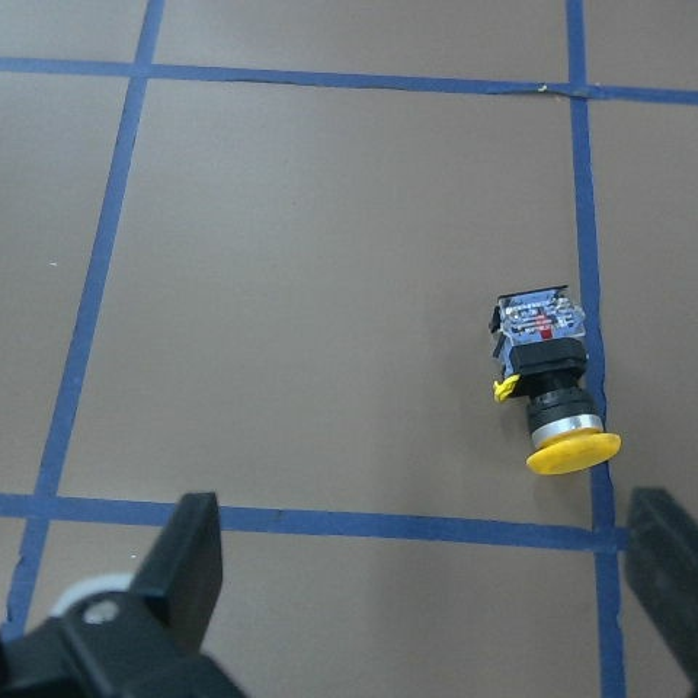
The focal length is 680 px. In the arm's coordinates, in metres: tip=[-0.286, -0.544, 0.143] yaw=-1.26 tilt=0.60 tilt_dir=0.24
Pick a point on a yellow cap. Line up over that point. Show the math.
Yellow cap: at (579, 450)
Going straight down, the gripper lands at: (394, 562)
Error right in the image ≈ 0.072 m
Error up in the image ≈ 0.040 m
Image right, in the arm's axes = (cos(yaw), sin(yaw)) = (cos(-1.26), sin(-1.26)) = (0.306, -0.952)
Image up, in the arm's axes = (-sin(yaw), cos(yaw)) = (0.952, 0.306)
Move = error right × image right + error up × image up = 0.072 × (0.306, -0.952) + 0.040 × (0.952, 0.306) = (0.060, -0.056) m
Goal = tip + move = (-0.286, -0.544) + (0.060, -0.056) = (-0.226, -0.600) m
Length of the move = √(0.060² + (-0.056)²) = 0.082 m
Lined up before the move (within 0.02 m)? 0.082 ≥ 0.02, so no
